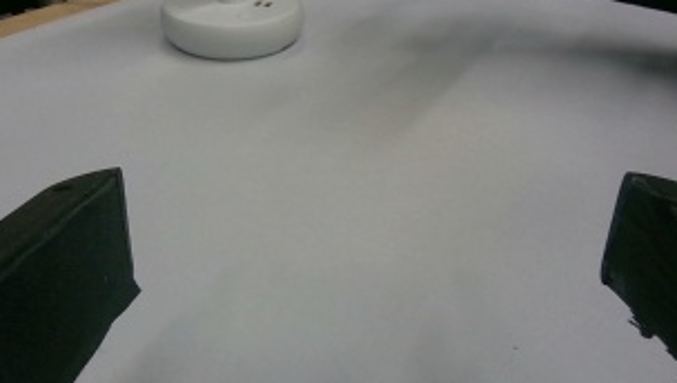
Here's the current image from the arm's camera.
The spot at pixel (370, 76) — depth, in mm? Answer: Maybe 360mm.
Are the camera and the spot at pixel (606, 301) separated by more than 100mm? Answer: yes
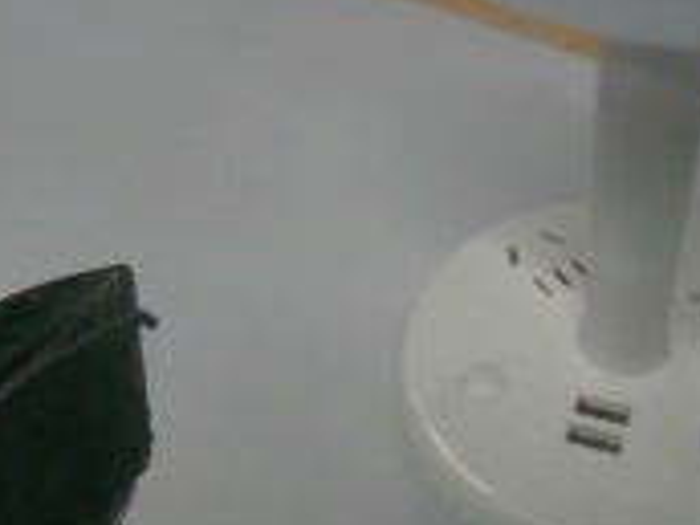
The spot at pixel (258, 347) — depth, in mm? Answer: Maybe 278mm.
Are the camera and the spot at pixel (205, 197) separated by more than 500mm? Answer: no
